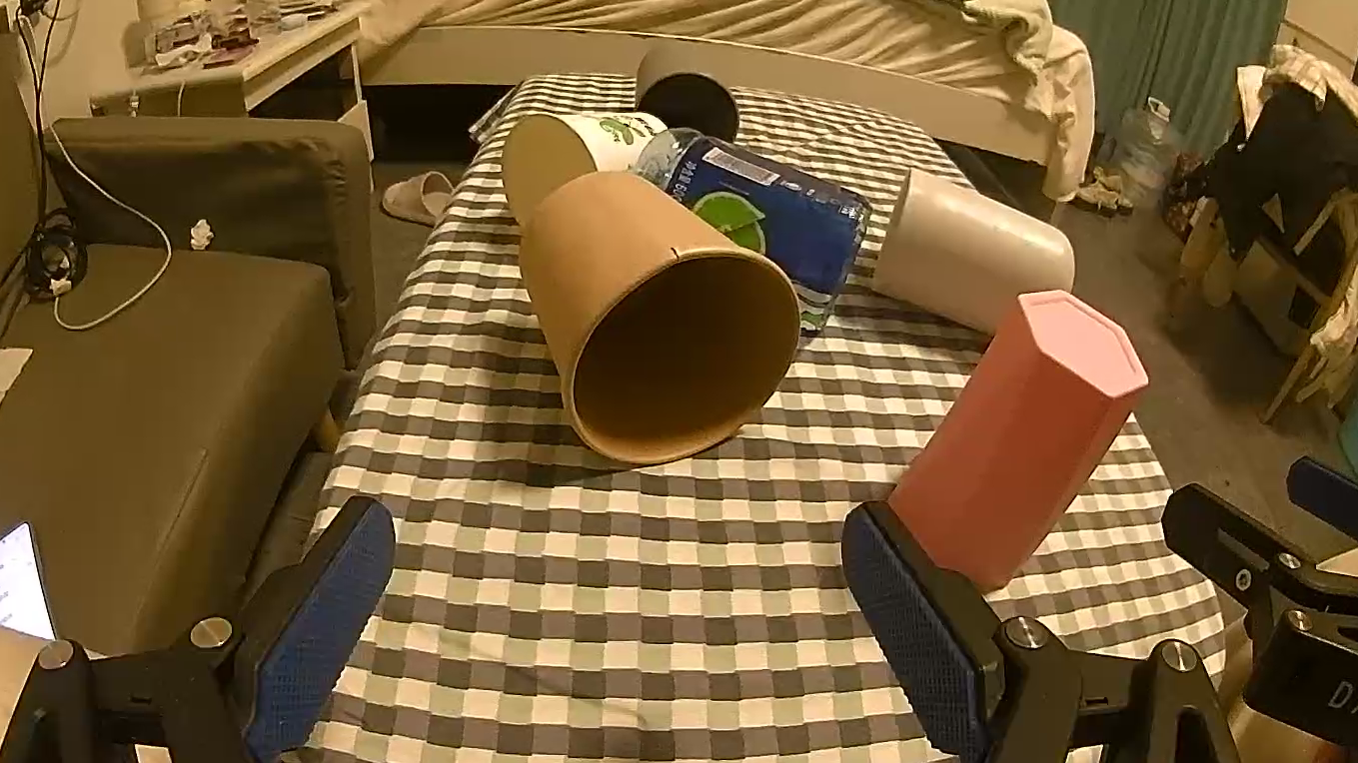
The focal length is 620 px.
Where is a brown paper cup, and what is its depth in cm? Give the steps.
Position in the image: (670, 328)
Opposite edges: (622, 173), (711, 445)
Size in pixels = sqrt((711 - 622)^2 + (445 - 173)^2) = 286 px
Actual size: about 10.9 cm
Distance from the camera = focal length * actual size / size in pixels = 620 * 10.9 / 286 = 23.6 cm
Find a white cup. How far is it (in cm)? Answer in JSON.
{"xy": [548, 152], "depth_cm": 29.1}
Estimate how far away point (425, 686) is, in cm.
15.1
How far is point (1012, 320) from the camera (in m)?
0.159
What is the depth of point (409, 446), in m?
0.217
